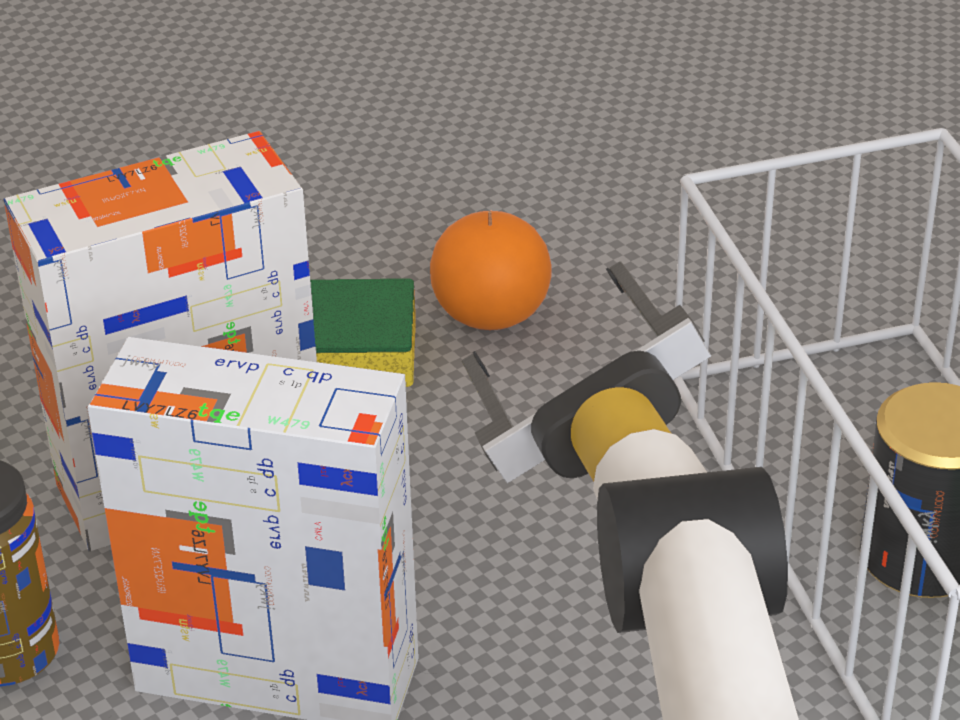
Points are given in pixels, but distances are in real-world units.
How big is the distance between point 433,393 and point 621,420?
40.1cm

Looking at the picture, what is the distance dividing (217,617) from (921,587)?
1.347 ft

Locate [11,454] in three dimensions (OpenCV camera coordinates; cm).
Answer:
(-30.0, 6.0, 139.8)

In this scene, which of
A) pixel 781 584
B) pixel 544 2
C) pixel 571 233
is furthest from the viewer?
pixel 544 2

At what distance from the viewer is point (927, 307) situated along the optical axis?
4.929 ft

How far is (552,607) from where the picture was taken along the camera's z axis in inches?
50.58

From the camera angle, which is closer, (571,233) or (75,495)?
(75,495)

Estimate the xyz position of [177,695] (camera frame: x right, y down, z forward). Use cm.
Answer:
(-17.0, 18.9, 123.1)

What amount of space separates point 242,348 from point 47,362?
0.11m

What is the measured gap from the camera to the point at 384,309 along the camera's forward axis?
4.759 feet

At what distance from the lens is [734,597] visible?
0.89 m

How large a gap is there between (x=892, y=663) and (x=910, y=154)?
594mm

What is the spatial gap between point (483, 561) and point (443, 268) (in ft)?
0.76

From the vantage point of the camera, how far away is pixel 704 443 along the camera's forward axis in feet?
4.58

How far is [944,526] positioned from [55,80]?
85.0 cm

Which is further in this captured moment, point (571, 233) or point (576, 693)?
point (571, 233)

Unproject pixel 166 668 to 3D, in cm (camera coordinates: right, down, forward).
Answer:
(-17.5, 17.2, 121.9)

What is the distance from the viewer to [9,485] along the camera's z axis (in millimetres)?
1183

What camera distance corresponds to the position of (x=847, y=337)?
1.47m

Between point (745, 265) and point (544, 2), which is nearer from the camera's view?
point (745, 265)

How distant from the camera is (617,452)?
102.3 centimetres

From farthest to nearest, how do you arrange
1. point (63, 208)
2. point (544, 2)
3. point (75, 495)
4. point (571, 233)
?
point (544, 2) → point (571, 233) → point (75, 495) → point (63, 208)

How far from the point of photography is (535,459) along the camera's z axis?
1.12 m
